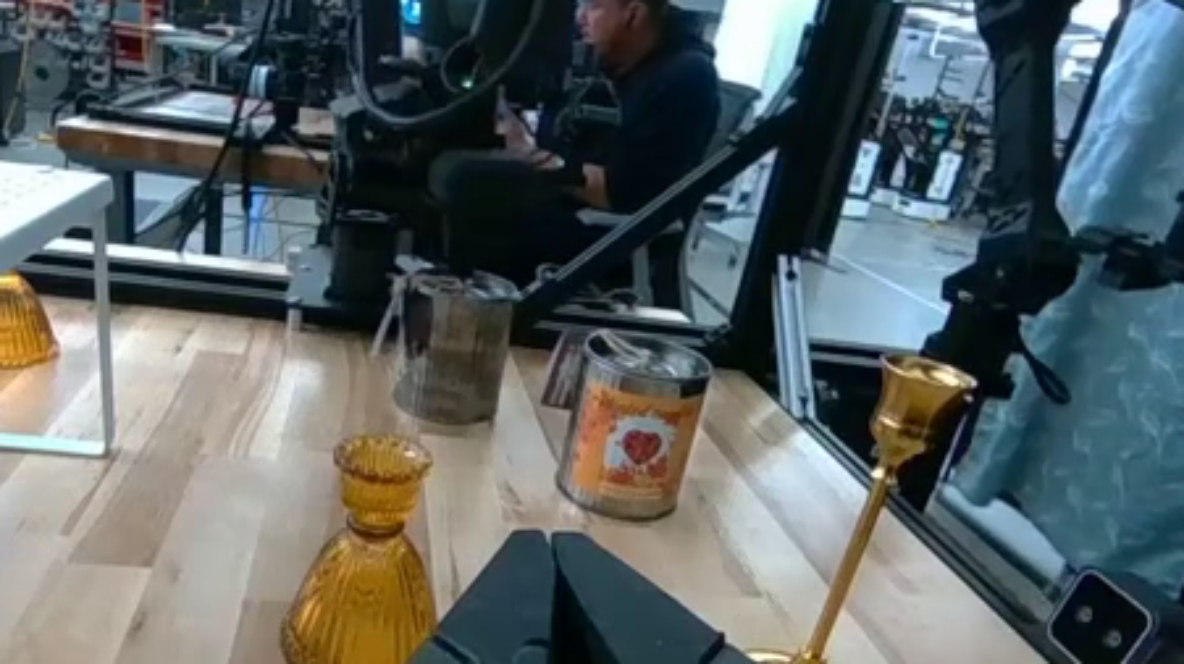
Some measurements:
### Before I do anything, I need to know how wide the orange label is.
0.066 meters

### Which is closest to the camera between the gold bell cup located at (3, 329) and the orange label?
The orange label

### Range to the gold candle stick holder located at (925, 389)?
0.300 meters

